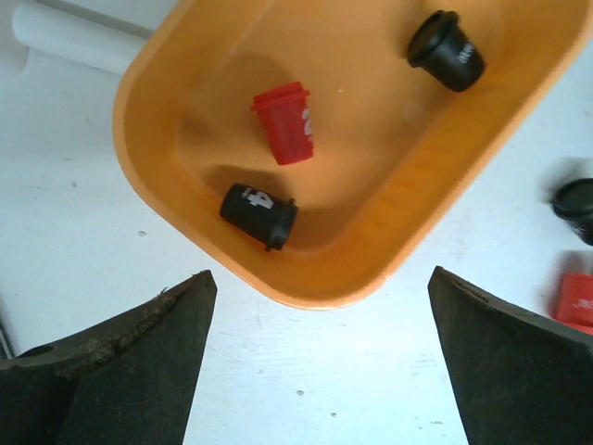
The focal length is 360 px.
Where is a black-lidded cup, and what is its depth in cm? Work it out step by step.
Pixel: (266, 217)
Edges: (224, 202), (291, 229)
Apparent size = √((291 - 224)² + (229 - 202)²) = 72 px
True size ≈ 4.3 cm
Distance = focal length · true size / apparent size = 360 · 4.3 / 72 = 21.5 cm
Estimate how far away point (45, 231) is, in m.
0.233
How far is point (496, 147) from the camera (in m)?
0.186
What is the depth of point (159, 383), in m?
0.096
